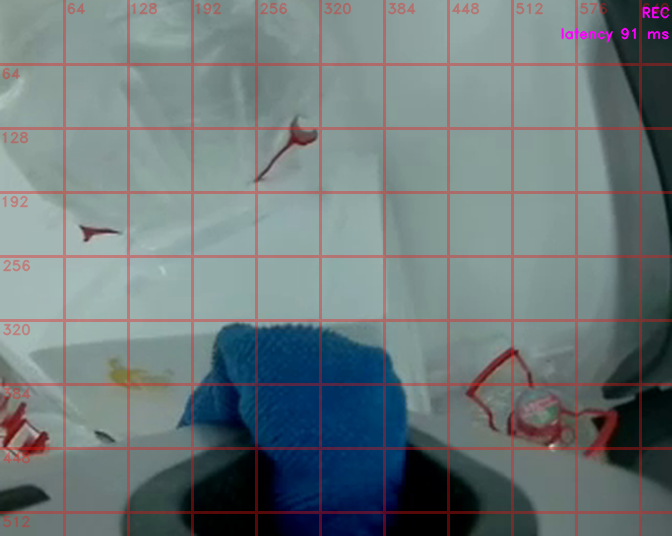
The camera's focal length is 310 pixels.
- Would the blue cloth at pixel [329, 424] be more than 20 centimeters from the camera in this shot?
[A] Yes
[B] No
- B
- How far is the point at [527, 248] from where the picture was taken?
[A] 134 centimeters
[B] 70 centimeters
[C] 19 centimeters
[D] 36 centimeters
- D
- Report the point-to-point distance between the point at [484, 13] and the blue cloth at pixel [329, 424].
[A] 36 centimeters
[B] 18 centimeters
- A
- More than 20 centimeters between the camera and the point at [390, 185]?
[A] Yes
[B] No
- A
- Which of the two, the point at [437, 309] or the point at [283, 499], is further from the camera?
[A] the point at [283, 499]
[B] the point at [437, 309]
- B
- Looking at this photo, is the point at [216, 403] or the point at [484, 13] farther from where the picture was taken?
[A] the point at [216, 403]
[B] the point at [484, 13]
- B
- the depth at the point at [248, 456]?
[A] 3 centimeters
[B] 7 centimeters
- B
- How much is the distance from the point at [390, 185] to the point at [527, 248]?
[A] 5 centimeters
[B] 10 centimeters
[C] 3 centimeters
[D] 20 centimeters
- D
